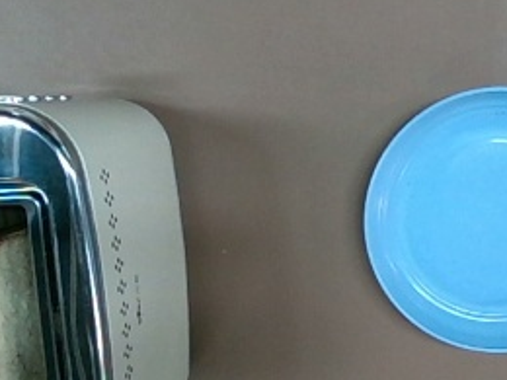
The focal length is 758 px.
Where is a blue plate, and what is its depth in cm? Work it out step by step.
Position in the image: (500, 217)
Endpoints: (500, 86), (500, 353)
Size in pixels = 353 - 86 = 267 px
Real size ≈ 20.2 cm
Distance = focal length · real size / size in pixels = 758 · 20.2 / 267 = 57.3 cm
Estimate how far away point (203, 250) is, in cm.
59.3
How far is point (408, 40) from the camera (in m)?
0.566
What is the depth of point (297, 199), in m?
0.585
